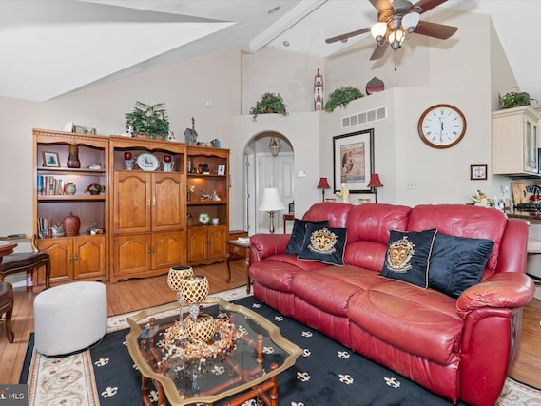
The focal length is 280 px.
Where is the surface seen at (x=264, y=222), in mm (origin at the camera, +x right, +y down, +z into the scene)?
(-133, 431, 6432)

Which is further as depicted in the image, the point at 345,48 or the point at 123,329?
the point at 345,48

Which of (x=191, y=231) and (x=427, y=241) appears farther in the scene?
(x=191, y=231)

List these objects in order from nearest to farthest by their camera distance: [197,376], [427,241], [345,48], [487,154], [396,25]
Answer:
[197,376] → [427,241] → [396,25] → [487,154] → [345,48]

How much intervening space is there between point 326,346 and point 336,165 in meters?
3.48

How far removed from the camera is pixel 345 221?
3.04 m

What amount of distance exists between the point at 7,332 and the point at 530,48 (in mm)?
7352

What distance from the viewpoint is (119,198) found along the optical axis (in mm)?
3814

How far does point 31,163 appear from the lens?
3.62 meters

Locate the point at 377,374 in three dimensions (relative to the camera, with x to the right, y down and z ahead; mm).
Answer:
(701, 1119, 1869)

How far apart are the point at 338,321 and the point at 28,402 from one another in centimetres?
199

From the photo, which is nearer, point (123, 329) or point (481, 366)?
point (481, 366)

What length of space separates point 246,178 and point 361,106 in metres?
2.80

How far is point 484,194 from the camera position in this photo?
3769 millimetres

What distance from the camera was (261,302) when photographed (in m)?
3.03

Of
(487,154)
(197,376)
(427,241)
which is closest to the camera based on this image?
(197,376)

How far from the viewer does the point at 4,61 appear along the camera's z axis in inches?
121

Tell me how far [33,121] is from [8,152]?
19.6 inches

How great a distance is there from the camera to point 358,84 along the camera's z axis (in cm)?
527

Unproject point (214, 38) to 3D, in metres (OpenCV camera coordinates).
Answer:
(-0.86, -2.52, 4.35)

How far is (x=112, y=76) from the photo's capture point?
394 cm

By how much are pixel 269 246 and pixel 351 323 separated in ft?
4.21

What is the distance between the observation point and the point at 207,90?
519 cm
